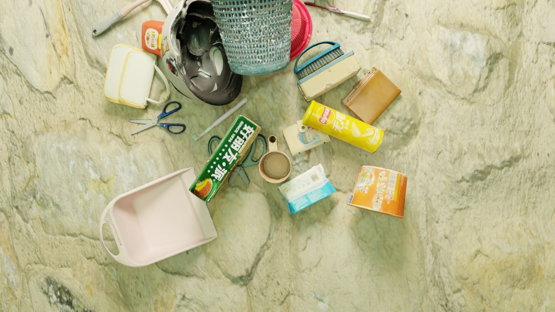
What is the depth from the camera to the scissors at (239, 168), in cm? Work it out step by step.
Opposite edges: (207, 149), (267, 149)
Physical size parallel to the image plane ~ 16.8 cm
Apparent size = 267 - 207 = 60 px
Focal length ~ 400 px
Depth = focal length * physical size / apparent size = 400 * 16.8 / 60 = 112.0 cm
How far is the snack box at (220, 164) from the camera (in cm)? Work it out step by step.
Opposite edges: (251, 120), (199, 198)
Physical size parallel to the image plane ~ 24.9 cm
Apparent size = sqrt((251 - 199)**2 + (198 - 120)**2) = 94 px
Depth = focal length * physical size / apparent size = 400 * 24.9 / 94 = 106.0 cm
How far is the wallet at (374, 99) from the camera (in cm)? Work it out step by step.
Opposite edges: (388, 78), (354, 114)
Physical size parallel to the image plane ~ 13.5 cm
Apparent size = sqrt((388 - 354)**2 + (114 - 78)**2) = 50 px
Depth = focal length * physical size / apparent size = 400 * 13.5 / 50 = 108.0 cm
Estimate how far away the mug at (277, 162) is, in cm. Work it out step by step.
Opposite edges: (275, 135), (275, 183)
Physical size parallel to the image plane ~ 12.9 cm
Apparent size = 183 - 135 = 48 px
Depth = focal length * physical size / apparent size = 400 * 12.9 / 48 = 107.5 cm
